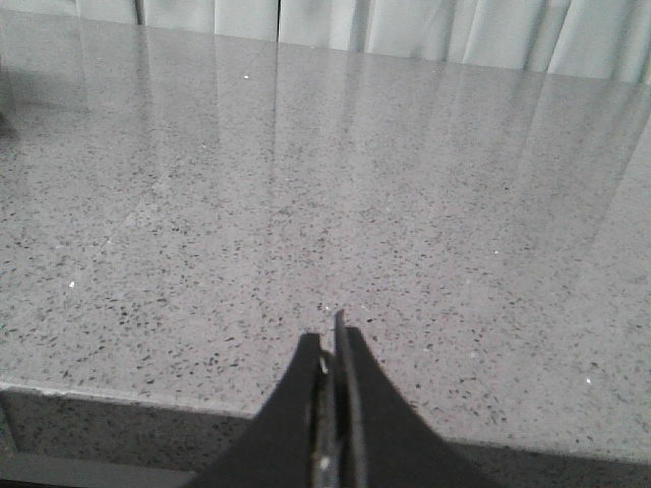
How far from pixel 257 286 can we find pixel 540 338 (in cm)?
13.3

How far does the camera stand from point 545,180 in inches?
15.33

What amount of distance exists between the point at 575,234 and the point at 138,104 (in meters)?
0.362

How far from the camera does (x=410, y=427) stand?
0.075 m

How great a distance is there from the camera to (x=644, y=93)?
683mm

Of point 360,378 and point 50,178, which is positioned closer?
point 360,378

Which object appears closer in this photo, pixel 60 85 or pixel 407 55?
pixel 60 85

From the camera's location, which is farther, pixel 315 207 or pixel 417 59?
pixel 417 59

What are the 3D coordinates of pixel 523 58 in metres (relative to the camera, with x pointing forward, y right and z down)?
(0.723, 0.287, -0.249)

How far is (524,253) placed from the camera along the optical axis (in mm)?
292

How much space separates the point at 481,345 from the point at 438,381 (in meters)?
0.033

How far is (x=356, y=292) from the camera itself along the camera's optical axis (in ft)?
0.802

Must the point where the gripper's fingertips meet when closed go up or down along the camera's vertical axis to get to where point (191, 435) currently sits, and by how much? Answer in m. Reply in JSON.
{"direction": "down", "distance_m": 0.042}

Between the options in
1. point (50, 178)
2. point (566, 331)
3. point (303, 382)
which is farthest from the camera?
point (50, 178)

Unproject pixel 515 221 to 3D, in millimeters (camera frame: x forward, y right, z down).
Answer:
(326, 125, -7)

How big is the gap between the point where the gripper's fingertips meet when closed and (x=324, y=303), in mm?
118

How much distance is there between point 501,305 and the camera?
248 mm

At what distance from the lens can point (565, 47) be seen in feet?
2.331

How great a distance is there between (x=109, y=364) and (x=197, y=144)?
0.728ft

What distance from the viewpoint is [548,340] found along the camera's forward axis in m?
0.229

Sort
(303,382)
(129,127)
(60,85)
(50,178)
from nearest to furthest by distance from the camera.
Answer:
(303,382) → (50,178) → (129,127) → (60,85)

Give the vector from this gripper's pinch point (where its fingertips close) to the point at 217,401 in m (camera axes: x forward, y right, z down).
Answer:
(0.065, -0.041, 0.029)

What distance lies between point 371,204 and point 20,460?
224 mm

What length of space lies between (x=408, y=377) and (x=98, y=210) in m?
0.194

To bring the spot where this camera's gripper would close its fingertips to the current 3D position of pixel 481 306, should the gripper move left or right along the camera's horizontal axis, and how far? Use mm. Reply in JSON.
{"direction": "right", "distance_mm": 75}

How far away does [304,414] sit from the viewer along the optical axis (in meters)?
0.079

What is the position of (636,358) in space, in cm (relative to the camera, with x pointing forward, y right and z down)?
(22.5, 14.0, 5.6)
